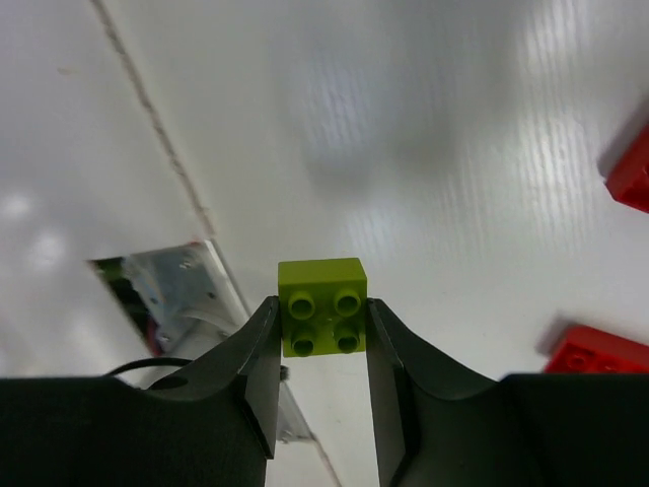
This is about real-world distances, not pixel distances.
**How much is the distance from the spot at <592, 98> to the spot at <189, 32>? Round it. Don't use digits.**
nineteen centimetres

**what depth is the spot at <189, 32> at
Round it. Don't use digits.**
twenty centimetres

**In terms of distance from the camera, does the spot at <348, 61> exceed the spot at <156, 103>?**
no

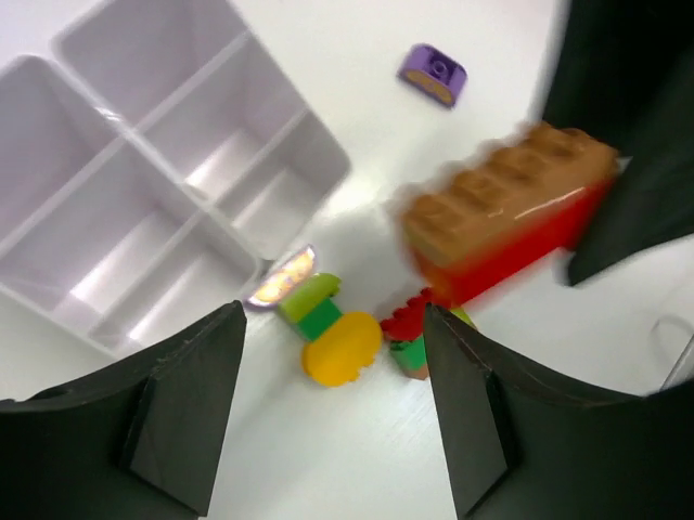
**How much is the distance from the spot at <530, 463> to the spot at <365, 364>? Round it. Don't use digits.**
twenty-six centimetres

**what depth is the spot at <351, 336> at
Round it. Don't use digits.**
thirty-two centimetres

**In terms of distance from the camera, does the spot at <152, 480> exceed the spot at <230, 248>?**
no

